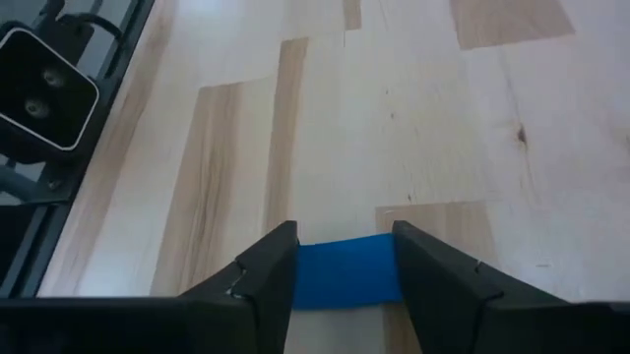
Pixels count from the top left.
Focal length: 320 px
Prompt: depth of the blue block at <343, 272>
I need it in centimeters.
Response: 8.9 centimeters.

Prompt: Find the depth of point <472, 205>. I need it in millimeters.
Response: 92 millimeters.

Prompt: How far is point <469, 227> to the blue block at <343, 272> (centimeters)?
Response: 3.8 centimeters.

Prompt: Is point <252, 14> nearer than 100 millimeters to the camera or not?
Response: No.

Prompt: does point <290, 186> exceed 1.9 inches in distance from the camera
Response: Yes.

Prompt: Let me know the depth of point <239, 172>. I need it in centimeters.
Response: 11.2 centimeters.

